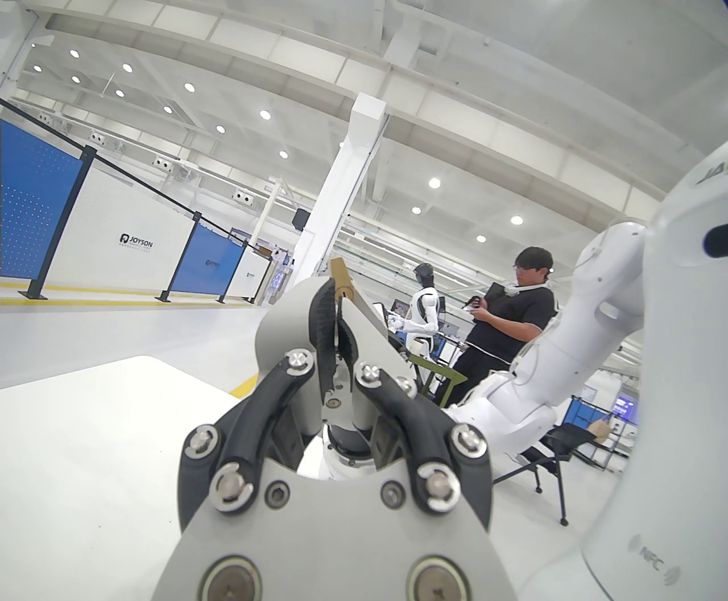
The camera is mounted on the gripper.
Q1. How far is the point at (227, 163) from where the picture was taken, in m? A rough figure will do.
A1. 6.2 meters

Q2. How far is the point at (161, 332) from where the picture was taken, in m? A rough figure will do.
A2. 2.3 meters

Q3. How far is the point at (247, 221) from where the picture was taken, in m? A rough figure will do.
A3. 6.3 meters

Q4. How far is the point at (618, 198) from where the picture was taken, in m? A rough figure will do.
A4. 3.1 meters

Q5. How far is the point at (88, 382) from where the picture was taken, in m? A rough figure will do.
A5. 0.5 meters

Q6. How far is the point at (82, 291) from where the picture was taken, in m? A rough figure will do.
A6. 2.3 meters

